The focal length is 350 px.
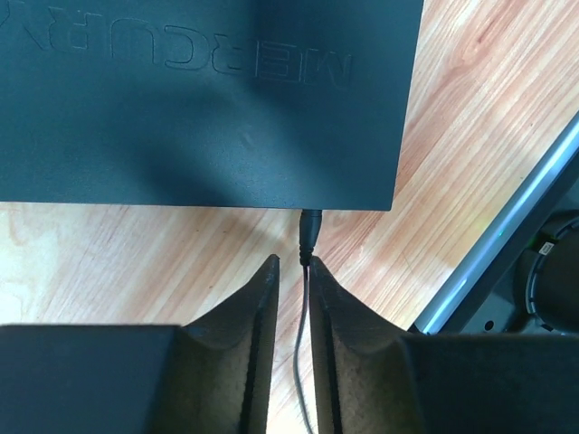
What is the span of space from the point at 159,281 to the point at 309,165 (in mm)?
80

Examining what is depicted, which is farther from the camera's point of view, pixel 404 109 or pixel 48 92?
pixel 404 109

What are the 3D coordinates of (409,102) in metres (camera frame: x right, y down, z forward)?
(0.051, -0.052, 0.157)

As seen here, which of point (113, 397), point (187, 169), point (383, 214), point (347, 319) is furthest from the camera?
point (383, 214)

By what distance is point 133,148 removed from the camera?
0.356ft

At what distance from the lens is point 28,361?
3.2 cm

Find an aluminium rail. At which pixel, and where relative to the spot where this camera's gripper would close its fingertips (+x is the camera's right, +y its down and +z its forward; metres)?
(507, 235), offset (0.116, -0.012, 0.041)

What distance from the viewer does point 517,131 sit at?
0.583 feet

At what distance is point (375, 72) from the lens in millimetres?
124

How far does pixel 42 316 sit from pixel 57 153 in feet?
0.240

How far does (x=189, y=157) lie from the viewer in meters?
0.114

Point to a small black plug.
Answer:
(309, 227)

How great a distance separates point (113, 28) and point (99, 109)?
0.023 metres

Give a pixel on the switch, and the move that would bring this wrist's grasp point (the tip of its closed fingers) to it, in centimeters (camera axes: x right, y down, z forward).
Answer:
[200, 118], offset (-2.9, -5.2, -3.7)

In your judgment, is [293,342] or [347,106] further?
[293,342]

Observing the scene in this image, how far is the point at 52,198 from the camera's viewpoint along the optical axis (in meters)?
0.106

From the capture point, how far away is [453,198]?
0.177 meters

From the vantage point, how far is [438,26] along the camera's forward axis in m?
0.152

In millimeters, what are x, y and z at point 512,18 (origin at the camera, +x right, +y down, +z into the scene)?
(100, -93, 161)

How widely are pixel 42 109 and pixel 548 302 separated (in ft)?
0.748
